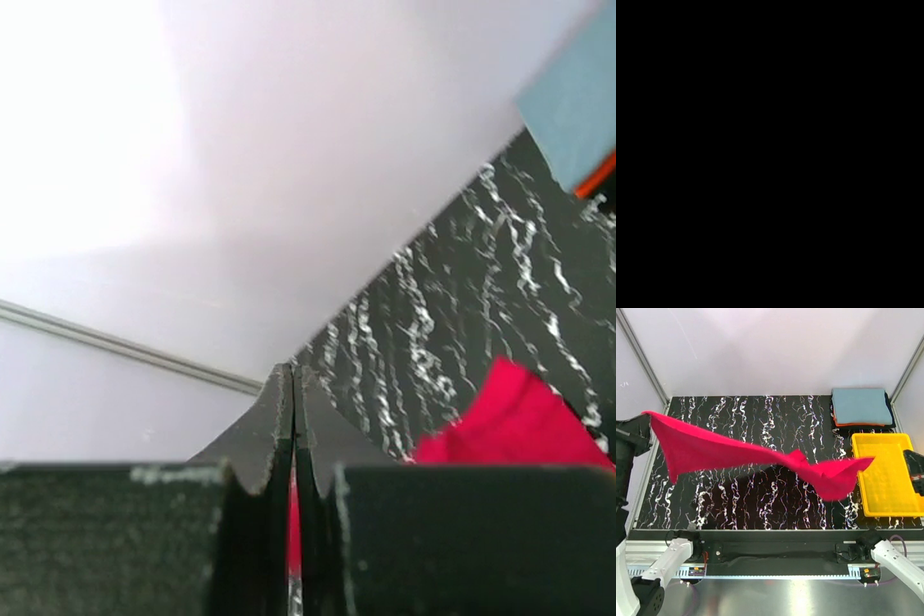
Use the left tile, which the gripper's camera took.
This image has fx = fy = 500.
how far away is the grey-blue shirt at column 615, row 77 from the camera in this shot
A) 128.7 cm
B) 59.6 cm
B
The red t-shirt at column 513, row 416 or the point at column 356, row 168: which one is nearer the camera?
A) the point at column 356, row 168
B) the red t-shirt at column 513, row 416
B
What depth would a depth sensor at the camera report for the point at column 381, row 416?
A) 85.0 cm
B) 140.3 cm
A
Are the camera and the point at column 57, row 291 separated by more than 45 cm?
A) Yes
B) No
A
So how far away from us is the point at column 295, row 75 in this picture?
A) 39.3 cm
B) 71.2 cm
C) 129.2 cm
B
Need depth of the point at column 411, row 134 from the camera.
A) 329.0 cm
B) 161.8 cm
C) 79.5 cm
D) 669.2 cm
C
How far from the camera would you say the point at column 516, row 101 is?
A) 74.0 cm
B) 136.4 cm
A
